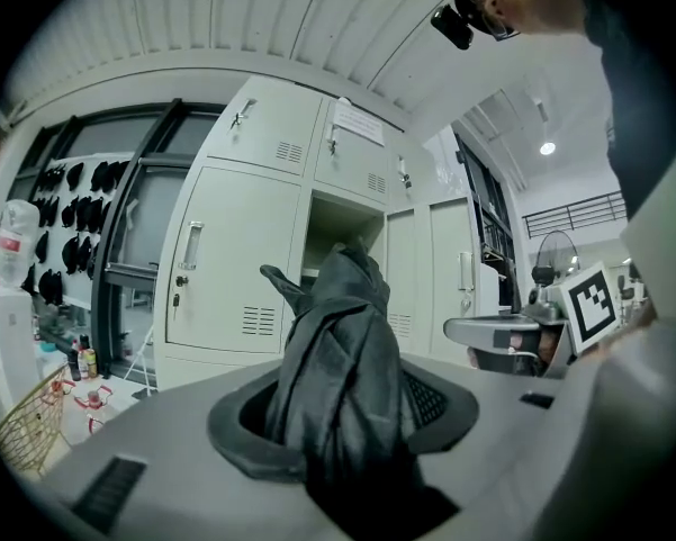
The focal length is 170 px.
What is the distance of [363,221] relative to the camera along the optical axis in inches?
23.23

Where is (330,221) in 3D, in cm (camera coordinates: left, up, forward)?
(3.0, 19.0, 63.4)

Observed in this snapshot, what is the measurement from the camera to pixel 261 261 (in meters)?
0.353

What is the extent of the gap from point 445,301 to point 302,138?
598 millimetres

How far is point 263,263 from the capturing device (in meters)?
0.354

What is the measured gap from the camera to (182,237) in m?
0.285

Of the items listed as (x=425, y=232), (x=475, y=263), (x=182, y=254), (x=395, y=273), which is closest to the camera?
(x=182, y=254)

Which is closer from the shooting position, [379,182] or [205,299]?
[205,299]

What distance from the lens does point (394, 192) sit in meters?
0.544

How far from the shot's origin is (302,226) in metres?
0.399

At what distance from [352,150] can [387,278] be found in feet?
1.439

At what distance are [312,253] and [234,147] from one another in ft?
1.813

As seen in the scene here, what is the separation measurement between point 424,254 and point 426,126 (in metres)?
1.627

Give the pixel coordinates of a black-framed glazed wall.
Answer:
[122,249]

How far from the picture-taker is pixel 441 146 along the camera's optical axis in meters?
1.627

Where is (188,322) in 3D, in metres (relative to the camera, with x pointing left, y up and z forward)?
(0.307, -0.108, 0.276)

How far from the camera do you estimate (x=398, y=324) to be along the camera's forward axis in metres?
0.449

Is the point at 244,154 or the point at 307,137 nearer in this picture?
the point at 244,154
